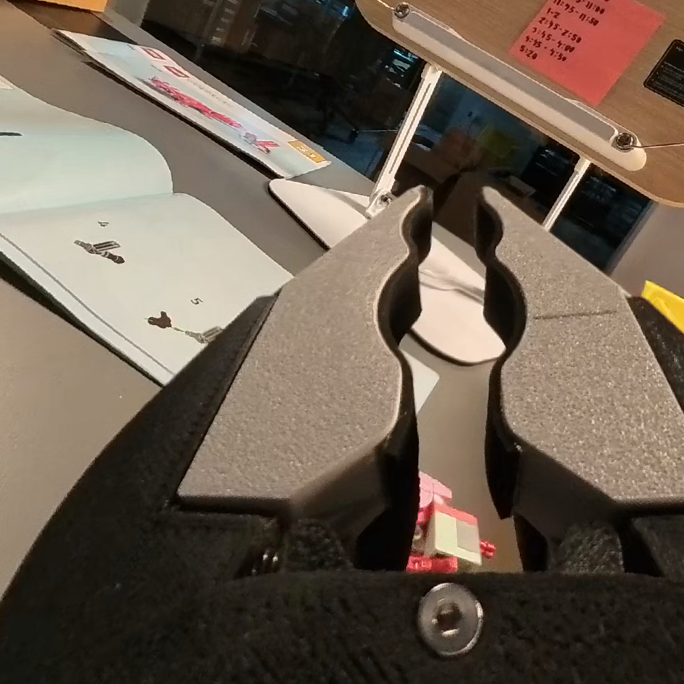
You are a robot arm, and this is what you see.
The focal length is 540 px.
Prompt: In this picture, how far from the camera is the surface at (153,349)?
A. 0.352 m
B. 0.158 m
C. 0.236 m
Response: C. 0.236 m

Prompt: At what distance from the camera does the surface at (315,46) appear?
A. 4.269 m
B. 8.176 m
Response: A. 4.269 m

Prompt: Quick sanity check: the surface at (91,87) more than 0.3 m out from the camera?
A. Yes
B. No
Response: A. Yes

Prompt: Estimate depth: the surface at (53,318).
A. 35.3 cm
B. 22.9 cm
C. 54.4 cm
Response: B. 22.9 cm

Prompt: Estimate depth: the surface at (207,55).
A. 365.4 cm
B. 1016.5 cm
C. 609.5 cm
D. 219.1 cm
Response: A. 365.4 cm

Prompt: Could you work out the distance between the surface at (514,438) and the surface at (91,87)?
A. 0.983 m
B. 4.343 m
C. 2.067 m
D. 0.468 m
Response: D. 0.468 m

